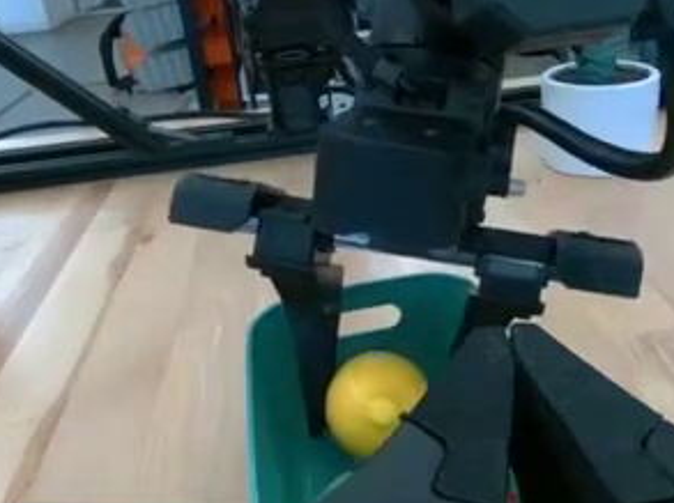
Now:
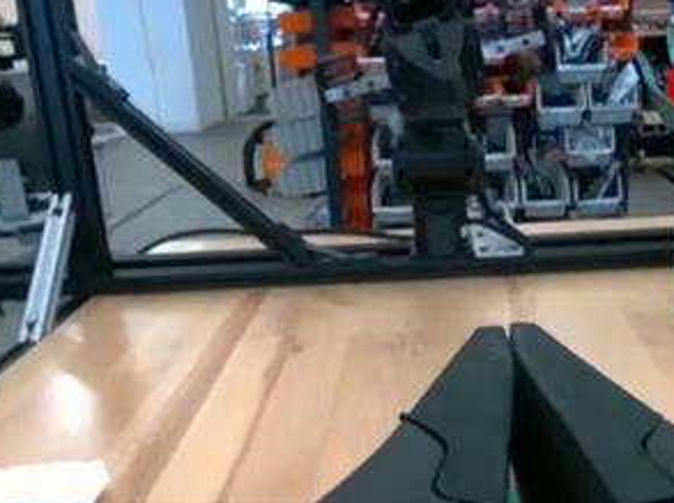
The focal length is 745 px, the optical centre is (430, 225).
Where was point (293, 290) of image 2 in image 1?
[141, 179]
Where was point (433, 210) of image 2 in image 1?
[287, 81]
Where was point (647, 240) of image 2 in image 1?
[514, 99]
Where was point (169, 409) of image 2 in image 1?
[0, 316]
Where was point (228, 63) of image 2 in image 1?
out of view
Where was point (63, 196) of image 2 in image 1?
out of view
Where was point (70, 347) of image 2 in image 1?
out of view
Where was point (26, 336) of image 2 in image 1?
out of view
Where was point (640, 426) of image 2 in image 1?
on the gripper
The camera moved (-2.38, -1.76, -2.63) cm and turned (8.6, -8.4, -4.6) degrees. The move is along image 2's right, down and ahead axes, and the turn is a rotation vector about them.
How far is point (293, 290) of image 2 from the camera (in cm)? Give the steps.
Same point in image 1: (141, 179)
Lens distortion: small
Without the rotation = (141, 179) rotated by (-8.6, 8.4, 4.6) degrees = (261, 273)
Parallax in x = 261 - 293 = -32 px
Pixels from centre = 261 - 430 = -169 px
Depth = (focal length * move right - pixels from centre * move ahead) / parallax = (745 * (-2.38) - (-169) * (-2.63)) / (-32) = (-1773.1 - 444.47) / (-32) = -2217.57 / (-32) = 69.3 cm
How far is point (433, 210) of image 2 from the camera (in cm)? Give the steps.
Same point in image 1: (287, 81)
Lens distortion: small
Without the rotation = (287, 81) rotated by (-8.6, 8.4, 4.6) degrees = (407, 190)
Parallax in x = 407 - 433 = -26 px
Pixels from centre = 407 - 430 = -23 px
Depth = (focal length * move right - pixels from centre * move ahead) / parallax = (745 * (-2.38) - (-23) * (-2.63)) / (-26) = (-1773.1 - 60.49) / (-26) = -1833.59 / (-26) = 70.5 cm
